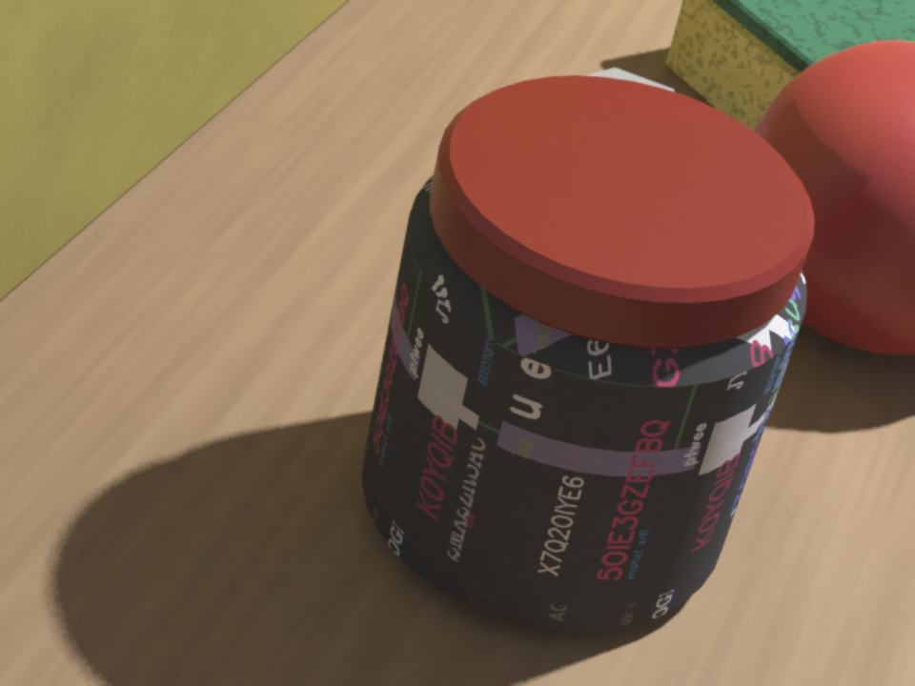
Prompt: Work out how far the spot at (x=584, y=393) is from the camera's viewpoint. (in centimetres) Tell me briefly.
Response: 39.7 cm.

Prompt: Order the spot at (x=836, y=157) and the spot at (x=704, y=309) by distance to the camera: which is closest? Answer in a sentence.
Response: It looks like the spot at (x=704, y=309) is nearer.

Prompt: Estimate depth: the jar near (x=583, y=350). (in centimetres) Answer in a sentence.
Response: That's 39.5 cm.

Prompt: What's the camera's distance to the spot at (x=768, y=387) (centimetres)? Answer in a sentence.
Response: I'd say 41.8 cm.

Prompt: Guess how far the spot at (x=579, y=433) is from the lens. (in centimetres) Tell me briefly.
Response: 40.3 cm from the camera.

